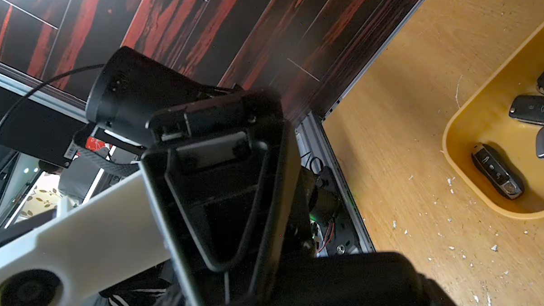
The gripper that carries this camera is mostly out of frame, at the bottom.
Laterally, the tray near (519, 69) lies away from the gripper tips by 30 centimeters right.
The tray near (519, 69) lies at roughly 40 centimeters from the camera.
